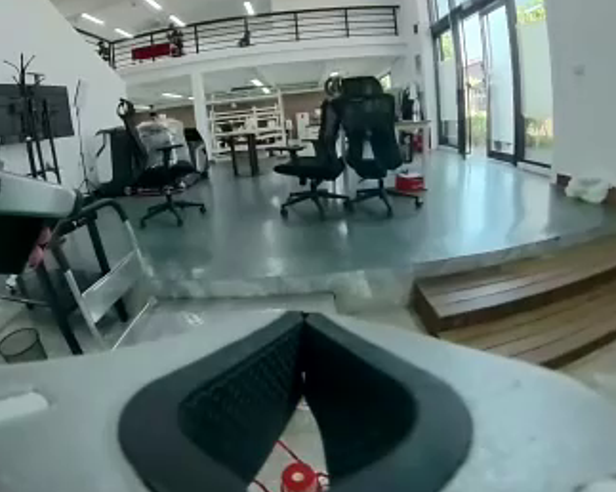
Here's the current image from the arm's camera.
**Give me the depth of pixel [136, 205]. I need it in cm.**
340.8 cm from the camera.

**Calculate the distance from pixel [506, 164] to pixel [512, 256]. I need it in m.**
I get 2.912 m.

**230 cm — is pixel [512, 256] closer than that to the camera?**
Yes.

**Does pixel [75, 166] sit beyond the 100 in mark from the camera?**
Yes.

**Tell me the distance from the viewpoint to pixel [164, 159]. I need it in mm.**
2338 mm or so.

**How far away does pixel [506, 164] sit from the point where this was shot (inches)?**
143.8 in or so.

